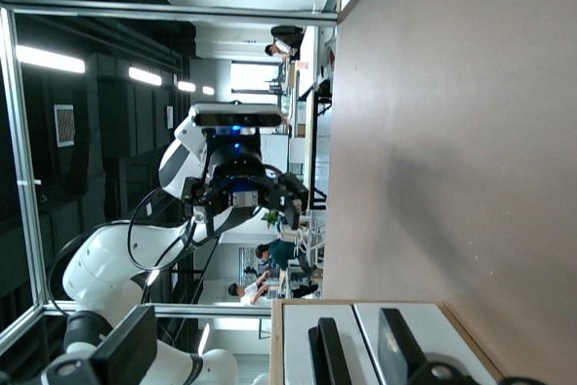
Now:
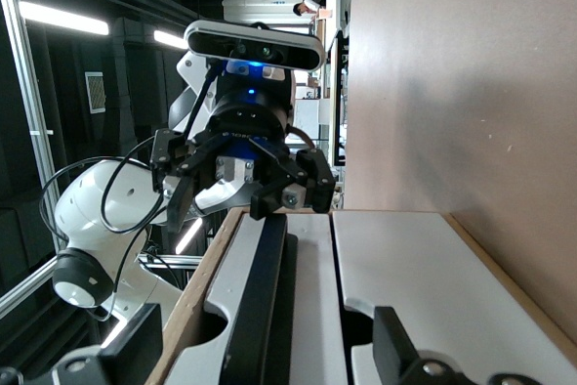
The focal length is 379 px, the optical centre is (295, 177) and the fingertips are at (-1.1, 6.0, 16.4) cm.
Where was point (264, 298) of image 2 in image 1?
out of view
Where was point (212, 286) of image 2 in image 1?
[286, 380]
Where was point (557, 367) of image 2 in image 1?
out of view
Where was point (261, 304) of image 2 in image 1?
out of view
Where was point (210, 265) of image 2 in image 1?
[279, 362]
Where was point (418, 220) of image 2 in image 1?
[420, 311]
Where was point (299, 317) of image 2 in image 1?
out of view
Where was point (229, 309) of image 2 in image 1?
out of view
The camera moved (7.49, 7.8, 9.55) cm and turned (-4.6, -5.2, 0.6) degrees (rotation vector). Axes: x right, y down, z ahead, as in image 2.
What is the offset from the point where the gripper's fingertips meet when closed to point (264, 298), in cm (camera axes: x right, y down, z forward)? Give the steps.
Match in image 1: out of view, so can't triangulate
Estimated depth ≈ 18.3 cm
Right of the camera = (x - centre x) * depth / focal length = (264 - 295) * 18.3 / 379 = -1.5 cm
Down from the camera = (y - centre y) * depth / focal length = (298 - 177) * 18.3 / 379 = 5.8 cm
Offset = (right, down, depth) - fingertips = (-1.5, 5.8, 18.3) - (-1.1, 6.0, 16.4) = (-0.4, -0.2, 1.9) cm
Between the fingers? no
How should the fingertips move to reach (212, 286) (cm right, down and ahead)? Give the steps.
Match in image 1: (286, 380)
Lens distortion: small
Without the rotation = (286, 380) rotated by (4.6, 5.2, -0.6) degrees = (322, 343)
Parallax in x = 322 - 212 = 110 px
Pixels from centre = 322 - 295 = 27 px
Depth = (focal length * move right - pixels from centre * move ahead) / parallax = (379 * 7.49 - 27 * 9.55) / 110 = (2838.71 - 257.85) / 110 = 2580.86 / 110 = 23.5 cm
Right of the camera = (x - centre x) * depth / focal length = (212 - 295) * 23.5 / 379 = -5.1 cm
Down from the camera = (y - centre y) * depth / focal length = (286 - 177) * 23.5 / 379 = 6.8 cm
Offset = (right, down, depth) - fingertips = (-5.1, 6.8, 23.5) - (-1.1, 6.0, 16.4) = (-4.0, 0.8, 7.1) cm
Between the fingers? no
